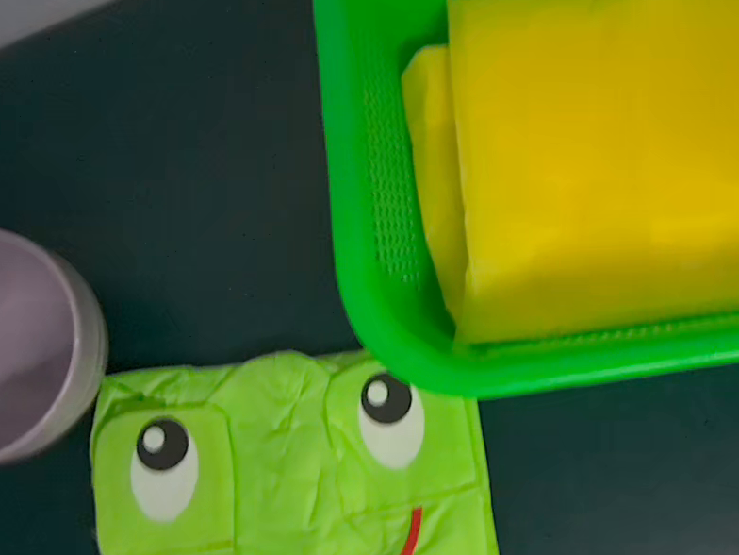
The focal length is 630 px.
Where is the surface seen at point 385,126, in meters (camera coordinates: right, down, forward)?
(0.013, -0.075, 0.358)

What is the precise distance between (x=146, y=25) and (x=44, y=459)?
267mm

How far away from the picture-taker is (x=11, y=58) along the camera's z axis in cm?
48.6

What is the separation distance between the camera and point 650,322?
0.335 m

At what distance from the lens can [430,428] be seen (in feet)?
1.158

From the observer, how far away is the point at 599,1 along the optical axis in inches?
14.32

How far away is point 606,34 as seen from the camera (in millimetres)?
357

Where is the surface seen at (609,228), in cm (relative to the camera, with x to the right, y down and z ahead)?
(13.3, -2.5, 33.2)

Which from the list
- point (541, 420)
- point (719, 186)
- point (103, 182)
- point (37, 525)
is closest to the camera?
point (719, 186)

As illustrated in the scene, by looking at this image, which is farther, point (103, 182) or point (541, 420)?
point (103, 182)

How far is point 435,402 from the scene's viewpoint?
1.166 feet

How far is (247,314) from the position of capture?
1.356ft

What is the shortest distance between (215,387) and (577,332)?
0.214 metres

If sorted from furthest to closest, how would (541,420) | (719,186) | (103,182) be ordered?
(103,182) → (541,420) → (719,186)

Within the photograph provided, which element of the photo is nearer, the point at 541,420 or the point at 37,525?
the point at 541,420

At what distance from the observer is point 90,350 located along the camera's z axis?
371mm

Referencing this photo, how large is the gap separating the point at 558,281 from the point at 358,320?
0.119 metres

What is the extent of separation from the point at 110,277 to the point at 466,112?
24.3 centimetres

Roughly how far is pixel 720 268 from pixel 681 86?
0.324 ft

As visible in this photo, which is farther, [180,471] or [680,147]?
[180,471]

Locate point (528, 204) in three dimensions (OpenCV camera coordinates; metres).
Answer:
(0.089, -0.037, 0.343)

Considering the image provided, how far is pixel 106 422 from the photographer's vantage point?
399 millimetres

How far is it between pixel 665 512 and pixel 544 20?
0.276 m
